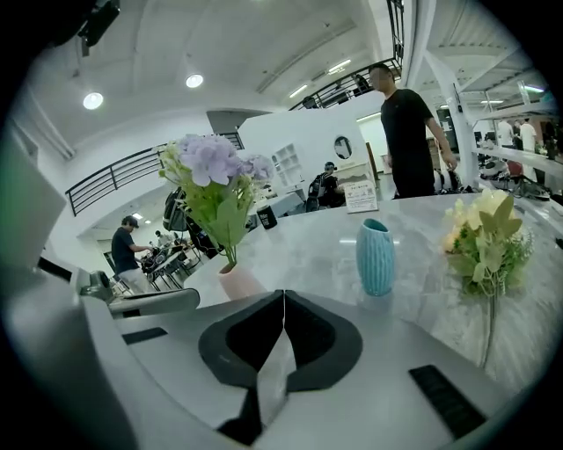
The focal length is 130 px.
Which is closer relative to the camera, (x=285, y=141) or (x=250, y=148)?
(x=285, y=141)

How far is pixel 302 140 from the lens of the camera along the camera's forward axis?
127.99 inches

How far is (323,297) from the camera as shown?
221 millimetres

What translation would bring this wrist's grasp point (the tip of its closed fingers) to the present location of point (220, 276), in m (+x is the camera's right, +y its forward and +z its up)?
(-0.084, 0.065, -0.018)

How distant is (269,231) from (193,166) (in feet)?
1.914

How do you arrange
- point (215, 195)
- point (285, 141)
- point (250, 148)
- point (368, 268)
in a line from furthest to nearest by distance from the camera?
point (250, 148), point (285, 141), point (368, 268), point (215, 195)

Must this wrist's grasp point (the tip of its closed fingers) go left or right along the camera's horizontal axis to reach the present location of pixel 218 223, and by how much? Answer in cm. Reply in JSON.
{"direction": "left", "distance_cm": 6.6}

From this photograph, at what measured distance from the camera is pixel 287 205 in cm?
166.6

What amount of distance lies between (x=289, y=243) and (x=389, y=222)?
0.331 metres

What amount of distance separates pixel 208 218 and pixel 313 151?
3790mm

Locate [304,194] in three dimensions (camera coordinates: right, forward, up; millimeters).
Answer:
(593, 3768, 936)

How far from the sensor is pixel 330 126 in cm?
277.7

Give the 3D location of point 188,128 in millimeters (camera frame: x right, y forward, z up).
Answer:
(-3365, 3429, 3459)

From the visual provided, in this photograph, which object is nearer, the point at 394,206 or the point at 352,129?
the point at 394,206

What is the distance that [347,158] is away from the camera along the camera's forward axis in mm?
2880

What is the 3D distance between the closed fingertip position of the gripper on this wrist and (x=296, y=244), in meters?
0.341

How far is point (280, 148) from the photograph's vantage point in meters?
3.690

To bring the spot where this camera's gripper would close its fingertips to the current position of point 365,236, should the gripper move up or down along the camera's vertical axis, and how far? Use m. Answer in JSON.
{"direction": "up", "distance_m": 0.041}

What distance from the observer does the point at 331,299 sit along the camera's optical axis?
0.212 meters

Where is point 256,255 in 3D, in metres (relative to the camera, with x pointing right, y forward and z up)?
(-0.105, 0.489, -0.108)

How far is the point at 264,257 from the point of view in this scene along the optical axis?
45.4 centimetres

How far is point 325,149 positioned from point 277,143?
5.012 ft

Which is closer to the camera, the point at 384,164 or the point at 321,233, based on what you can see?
the point at 321,233

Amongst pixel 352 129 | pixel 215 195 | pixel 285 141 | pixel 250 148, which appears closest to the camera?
pixel 215 195

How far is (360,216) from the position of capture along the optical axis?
447 mm

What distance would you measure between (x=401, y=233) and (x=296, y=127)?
4.031m

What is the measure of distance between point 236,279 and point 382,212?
19.30 inches
